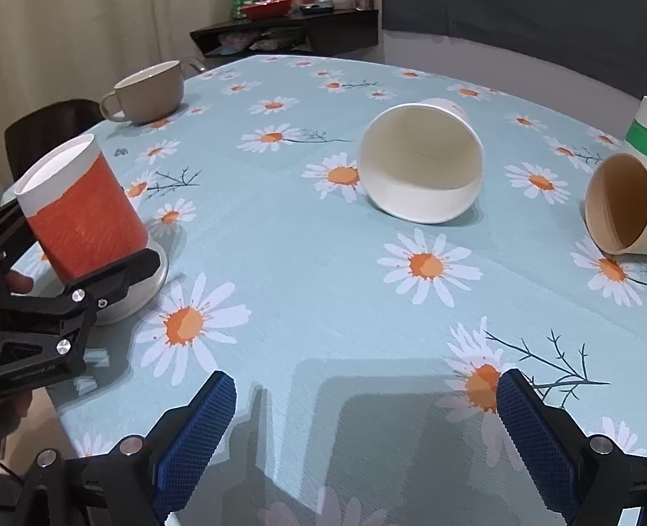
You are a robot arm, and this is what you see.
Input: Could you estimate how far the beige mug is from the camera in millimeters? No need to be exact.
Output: 365 millimeters
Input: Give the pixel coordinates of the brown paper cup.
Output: (x=641, y=211)
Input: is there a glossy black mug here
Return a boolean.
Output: False
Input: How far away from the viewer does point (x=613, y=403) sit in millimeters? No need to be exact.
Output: 108 millimeters
